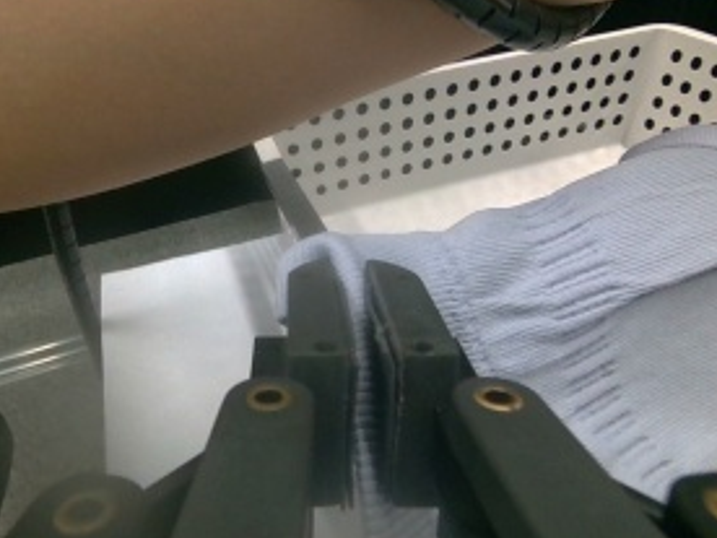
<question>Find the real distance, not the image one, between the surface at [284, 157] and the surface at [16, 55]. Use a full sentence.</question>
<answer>Measured point to point, the surface at [284, 157] and the surface at [16, 55] are 215 mm apart.</answer>
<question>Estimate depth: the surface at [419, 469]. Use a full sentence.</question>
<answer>In this image, the depth of the surface at [419, 469] is roughly 79 mm.</answer>
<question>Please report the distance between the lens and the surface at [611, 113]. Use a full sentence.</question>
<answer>The range from the camera to the surface at [611, 113] is 414 mm.</answer>
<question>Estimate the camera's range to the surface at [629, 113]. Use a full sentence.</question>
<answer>The depth of the surface at [629, 113] is 421 mm.</answer>
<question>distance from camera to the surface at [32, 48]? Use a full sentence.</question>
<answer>The z-distance from the camera to the surface at [32, 48] is 130 mm.</answer>
